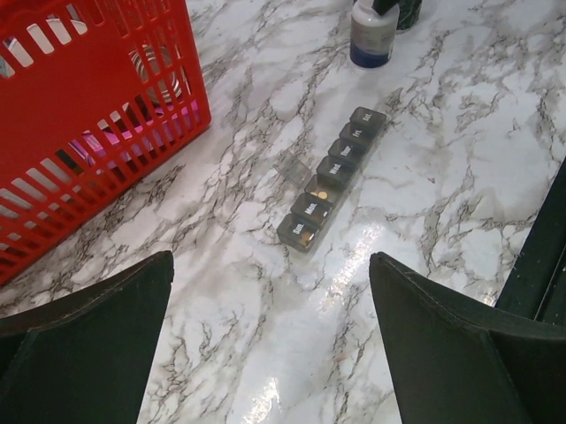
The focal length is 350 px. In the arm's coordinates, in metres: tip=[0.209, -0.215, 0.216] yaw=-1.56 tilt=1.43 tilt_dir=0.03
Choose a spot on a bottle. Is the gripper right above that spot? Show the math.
Bottle: at (374, 28)
Spot straight below the gripper: (307, 349)
Error right in the picture ~ 0.092 m
Error up in the picture ~ 0.304 m
Picture right, in the arm's axes = (cos(yaw), sin(yaw)) = (cos(-1.56), sin(-1.56)) = (0.011, -1.000)
Picture up, in the arm's axes = (-sin(yaw), cos(yaw)) = (1.000, 0.011)
Move = error right * picture right + error up * picture up = 0.092 * (0.011, -1.000) + 0.304 * (1.000, 0.011) = (0.305, -0.089) m
New position = tip + move = (0.209, -0.215) + (0.305, -0.089) = (0.514, -0.304) m
Distance to move = sqrt(0.305**2 + (-0.089)**2) = 0.318 m
Lined up (within 0.02 m)? 0.318 >= 0.02, so no
